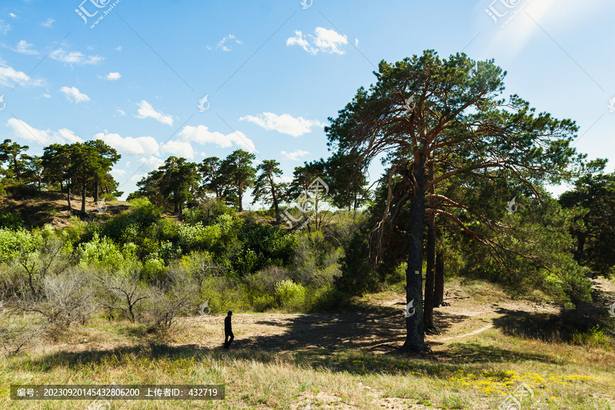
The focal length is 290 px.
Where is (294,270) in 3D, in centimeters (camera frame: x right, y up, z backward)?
(-130, -645, -2836)

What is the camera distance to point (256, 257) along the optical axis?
33500mm

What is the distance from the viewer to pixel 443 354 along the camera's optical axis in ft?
38.6

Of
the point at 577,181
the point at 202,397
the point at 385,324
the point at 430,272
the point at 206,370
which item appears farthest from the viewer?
the point at 385,324

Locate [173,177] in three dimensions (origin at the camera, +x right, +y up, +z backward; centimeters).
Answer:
(-2130, 439, -4597)

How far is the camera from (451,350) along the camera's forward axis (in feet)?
40.5

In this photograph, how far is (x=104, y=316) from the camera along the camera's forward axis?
621 inches

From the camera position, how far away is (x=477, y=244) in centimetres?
1336

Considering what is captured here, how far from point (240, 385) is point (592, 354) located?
14.5 meters

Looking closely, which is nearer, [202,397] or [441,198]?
[202,397]

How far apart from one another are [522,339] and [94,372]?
17.7 meters

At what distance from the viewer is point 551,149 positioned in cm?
1023

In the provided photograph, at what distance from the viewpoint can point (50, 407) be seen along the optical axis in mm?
4875

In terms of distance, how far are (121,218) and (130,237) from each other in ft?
17.0

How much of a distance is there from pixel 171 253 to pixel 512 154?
35355 millimetres

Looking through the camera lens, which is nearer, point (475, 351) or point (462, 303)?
point (475, 351)

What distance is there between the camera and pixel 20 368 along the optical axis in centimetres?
750

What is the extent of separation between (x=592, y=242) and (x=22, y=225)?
6022cm

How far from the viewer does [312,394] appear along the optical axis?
6.26 m

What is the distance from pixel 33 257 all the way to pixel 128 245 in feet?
32.6

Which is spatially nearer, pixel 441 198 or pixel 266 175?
pixel 441 198

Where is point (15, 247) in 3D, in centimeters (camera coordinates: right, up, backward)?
(-3119, -449, -3094)

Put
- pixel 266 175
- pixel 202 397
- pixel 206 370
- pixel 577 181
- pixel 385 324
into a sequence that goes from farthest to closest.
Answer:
pixel 266 175
pixel 385 324
pixel 577 181
pixel 206 370
pixel 202 397
